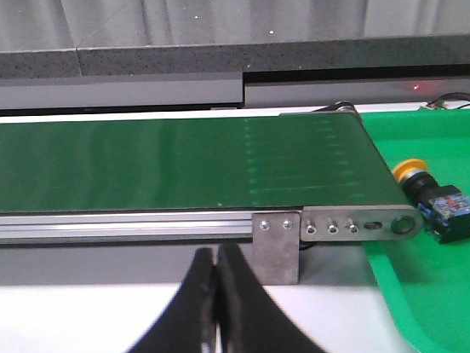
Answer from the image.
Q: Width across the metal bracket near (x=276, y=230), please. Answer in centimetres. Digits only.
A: 3.2
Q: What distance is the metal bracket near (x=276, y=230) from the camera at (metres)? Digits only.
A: 0.296
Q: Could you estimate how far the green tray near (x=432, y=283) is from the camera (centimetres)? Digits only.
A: 31.2
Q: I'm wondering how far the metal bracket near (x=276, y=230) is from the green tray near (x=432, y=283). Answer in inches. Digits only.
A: 4.9
